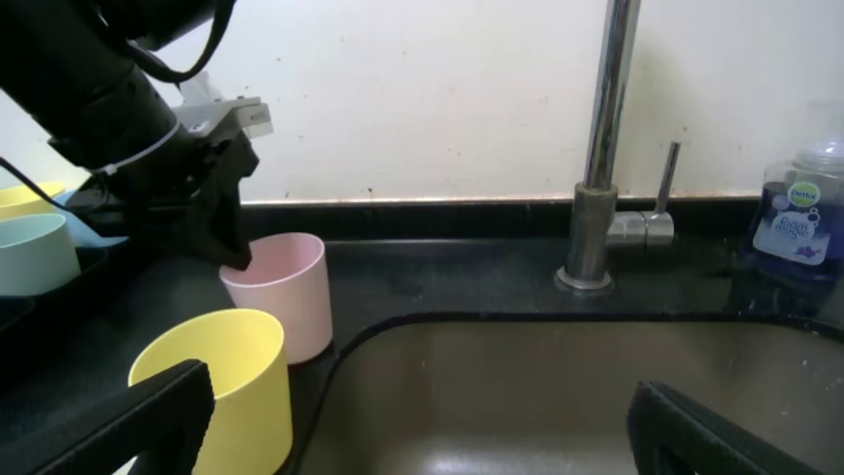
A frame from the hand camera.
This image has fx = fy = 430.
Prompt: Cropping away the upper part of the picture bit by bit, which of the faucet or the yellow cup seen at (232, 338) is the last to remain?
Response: the yellow cup

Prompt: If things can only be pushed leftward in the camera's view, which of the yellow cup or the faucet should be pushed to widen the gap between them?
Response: the yellow cup

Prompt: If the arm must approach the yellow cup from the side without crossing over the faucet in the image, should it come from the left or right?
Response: left

